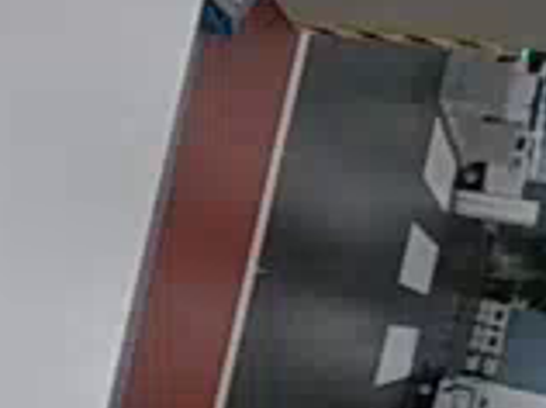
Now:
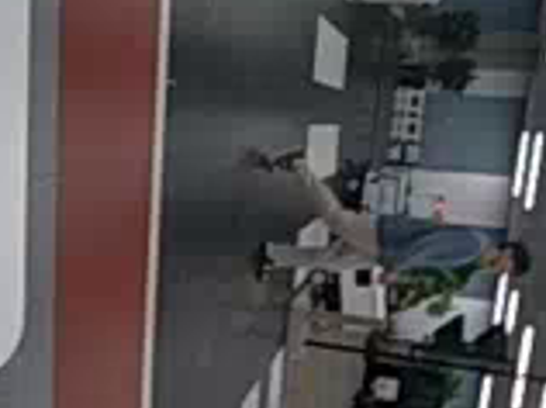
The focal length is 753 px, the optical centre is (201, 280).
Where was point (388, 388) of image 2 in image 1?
out of view
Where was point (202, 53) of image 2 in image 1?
[299, 246]
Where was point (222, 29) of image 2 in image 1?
[319, 222]
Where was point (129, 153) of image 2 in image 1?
[208, 331]
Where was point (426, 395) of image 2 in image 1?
out of view
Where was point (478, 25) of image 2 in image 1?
out of view
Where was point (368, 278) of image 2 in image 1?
out of view
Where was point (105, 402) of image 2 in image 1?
out of view
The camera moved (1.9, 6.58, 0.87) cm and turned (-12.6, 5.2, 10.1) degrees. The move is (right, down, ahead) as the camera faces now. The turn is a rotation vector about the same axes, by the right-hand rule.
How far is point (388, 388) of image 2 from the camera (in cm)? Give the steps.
Same point in image 1: out of view, so can't triangulate
Depth by eye: about 1304.7 cm
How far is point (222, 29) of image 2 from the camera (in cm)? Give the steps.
Same point in image 1: (319, 222)
Lens distortion: small
Corrected for the turn = (319, 222) rotated by (12.6, -5.2, -10.1) degrees = (226, 37)
Shift in y = 37 - 29 = 8 px, too small to triangulate
Depth by eye: about 392.6 cm
